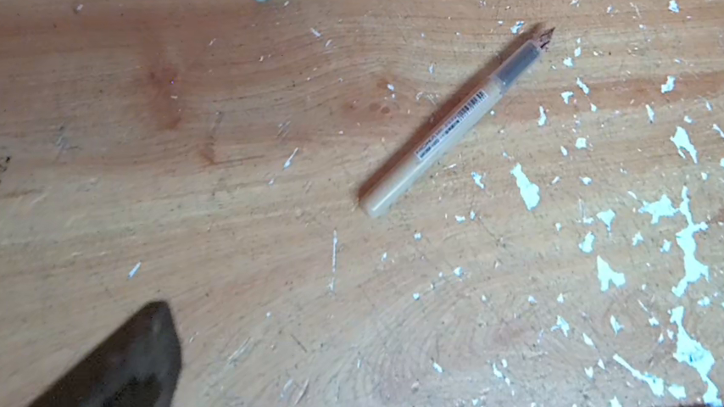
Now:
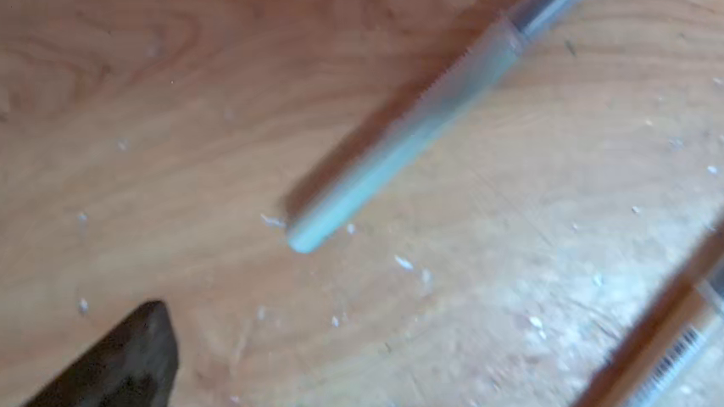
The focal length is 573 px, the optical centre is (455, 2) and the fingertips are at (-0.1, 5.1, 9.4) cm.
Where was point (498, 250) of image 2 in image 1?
[375, 38]
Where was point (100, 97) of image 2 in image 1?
out of view
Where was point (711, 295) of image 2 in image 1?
[496, 78]
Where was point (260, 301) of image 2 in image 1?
[212, 34]
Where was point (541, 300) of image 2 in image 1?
[395, 74]
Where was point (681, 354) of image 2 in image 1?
[473, 107]
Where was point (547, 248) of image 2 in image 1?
[404, 43]
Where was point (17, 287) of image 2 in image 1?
out of view
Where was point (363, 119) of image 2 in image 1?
out of view
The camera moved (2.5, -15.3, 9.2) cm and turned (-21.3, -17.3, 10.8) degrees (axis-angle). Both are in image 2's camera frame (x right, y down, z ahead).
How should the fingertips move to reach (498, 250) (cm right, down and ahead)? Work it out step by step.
In image 1: (375, 38)
Lens distortion: small
Without the rotation = (375, 38) rotated by (21.3, 17.3, -10.8) degrees = (538, -183)
Disparity in y = -183 - 250 = -433 px
Pixels from centre = -183 - 2 = -185 px
Depth = (focal length * move down - pixels from centre * move ahead) / disparity = (573 * (-15.3) - (-185) * 9.2) / (-433) = (-8766.9 - (-1702)) / (-433) = -7064.9 / (-433) = 16.3 cm
Right of the camera ≈ 1.2 cm
Down from the camera ≈ 6.6 cm
Offset = (right, down, depth) - fingertips = (1.2, 6.6, 16.3) - (-0.1, 5.1, 9.4) = (1.3, 1.5, 6.9) cm
Would the fingertips close on that exact spot? no
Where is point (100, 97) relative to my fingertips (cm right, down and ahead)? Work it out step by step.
In image 1: out of view, so can't triangulate
Estimated depth ≈ 16.7 cm
Right of the camera ≈ -10.4 cm
Down from the camera ≈ 2.6 cm
Offset = (right, down, depth) - fingertips = (-10.4, 2.6, 16.7) - (-0.1, 5.1, 9.4) = (-10.3, -2.5, 7.3) cm
Would the fingertips close on that exact spot? no
